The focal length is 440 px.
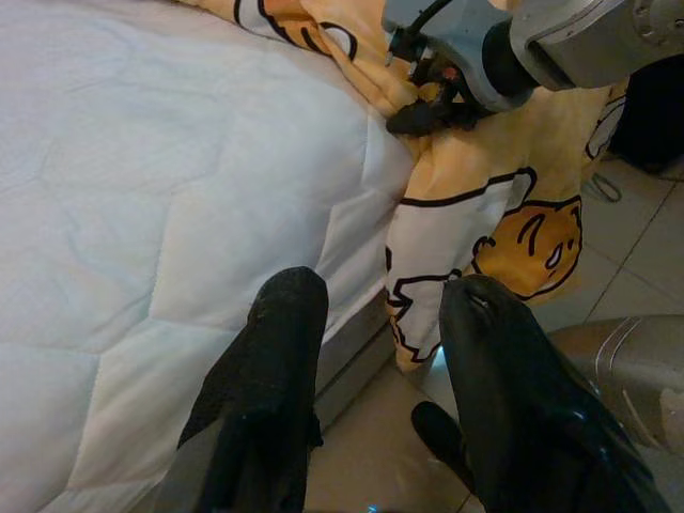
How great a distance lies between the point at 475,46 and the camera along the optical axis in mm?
271

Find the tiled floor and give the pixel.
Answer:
(353,449)

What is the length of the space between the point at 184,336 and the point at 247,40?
0.260 metres

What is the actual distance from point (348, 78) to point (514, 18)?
14.5 centimetres

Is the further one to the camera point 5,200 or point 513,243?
point 513,243

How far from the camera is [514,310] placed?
79 mm

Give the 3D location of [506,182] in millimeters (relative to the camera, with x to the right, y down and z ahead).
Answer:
(139, -67, 382)

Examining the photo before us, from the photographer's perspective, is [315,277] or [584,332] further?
[584,332]

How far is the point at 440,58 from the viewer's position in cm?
30.0

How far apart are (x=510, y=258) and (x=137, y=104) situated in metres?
0.377

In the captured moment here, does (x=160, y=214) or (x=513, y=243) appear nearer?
(x=160, y=214)

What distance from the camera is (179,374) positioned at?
286 mm

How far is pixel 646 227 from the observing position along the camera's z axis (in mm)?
1018

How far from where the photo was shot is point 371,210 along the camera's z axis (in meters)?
0.363

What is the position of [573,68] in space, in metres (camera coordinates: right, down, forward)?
(0.126, -0.107, 0.243)

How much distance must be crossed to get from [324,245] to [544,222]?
24.7cm

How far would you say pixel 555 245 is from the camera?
0.473 meters

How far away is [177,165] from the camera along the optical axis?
0.313m
